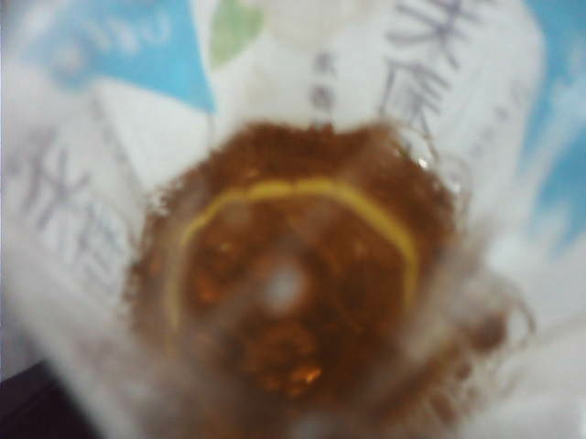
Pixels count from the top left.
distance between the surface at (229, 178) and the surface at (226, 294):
0.068 m
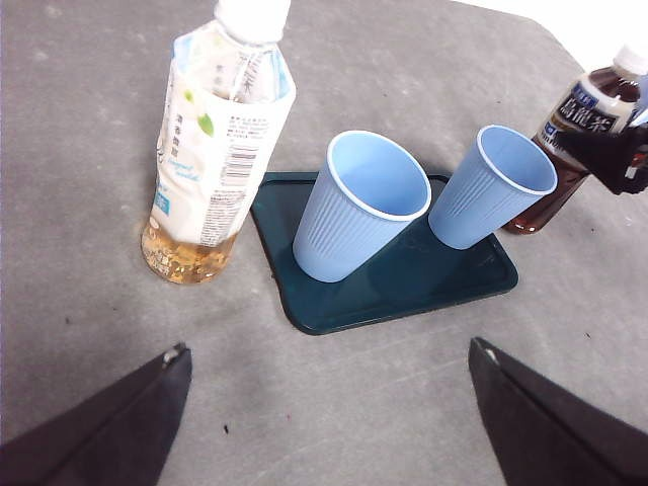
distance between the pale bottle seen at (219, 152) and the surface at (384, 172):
0.168 m
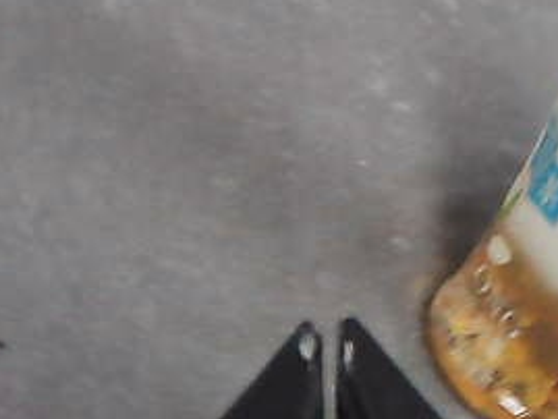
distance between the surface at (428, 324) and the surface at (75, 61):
0.169 m
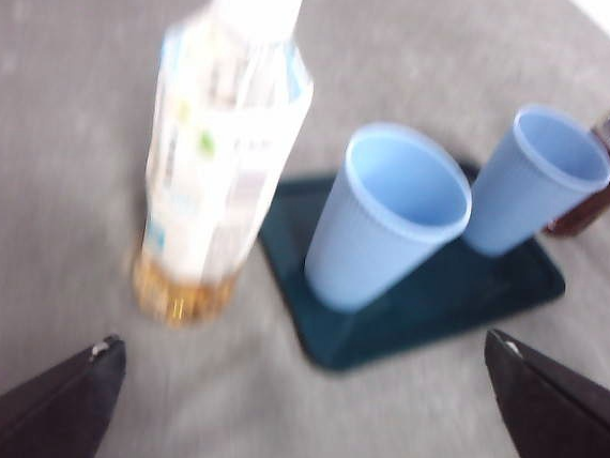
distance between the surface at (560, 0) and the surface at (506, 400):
1.107 m
